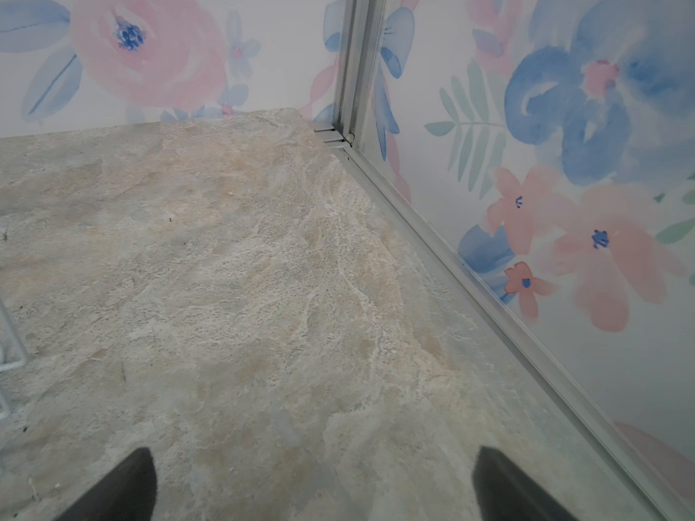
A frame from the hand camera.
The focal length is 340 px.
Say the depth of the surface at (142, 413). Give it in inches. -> 6.9 inches
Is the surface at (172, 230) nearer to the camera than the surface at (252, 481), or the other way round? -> the surface at (252, 481)
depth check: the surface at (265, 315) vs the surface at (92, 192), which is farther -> the surface at (92, 192)
